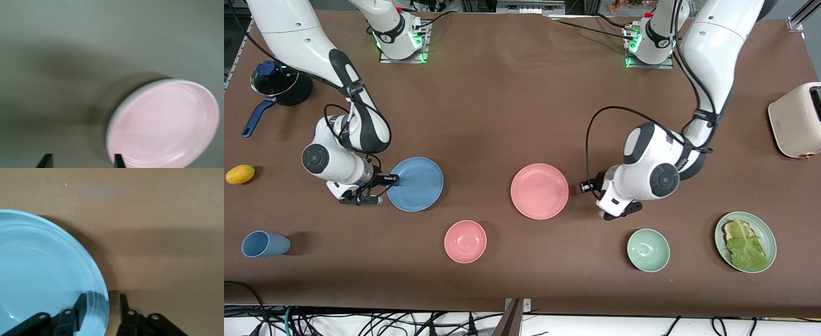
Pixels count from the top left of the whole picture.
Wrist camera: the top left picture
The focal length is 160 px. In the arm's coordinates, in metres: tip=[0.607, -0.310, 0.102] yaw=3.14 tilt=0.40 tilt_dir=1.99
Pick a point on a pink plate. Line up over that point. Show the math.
Pink plate: pixel (164, 126)
Spot straight below the gripper: (75, 111)
Gap right in the image ~ 0.159 m
Gap up in the image ~ -0.044 m
Image right, in the arm's axes = (cos(yaw), sin(yaw)) = (cos(3.14), sin(3.14)) = (-1.000, 0.002)
Image up, in the arm's axes = (-sin(yaw), cos(yaw)) = (-0.002, -1.000)
Move = gap right * image right + gap up * image up = 0.159 * (-1.000, 0.002) + (-0.044) * (-0.002, -1.000) = (-0.159, 0.044) m
Goal = tip + move = (0.607, -0.310) + (-0.159, 0.044) = (0.448, -0.266) m
Distance to move = sqrt((-0.159)**2 + 0.044**2) = 0.165 m
Lined up already (within 0.02 m)? 0.165 >= 0.02, so no
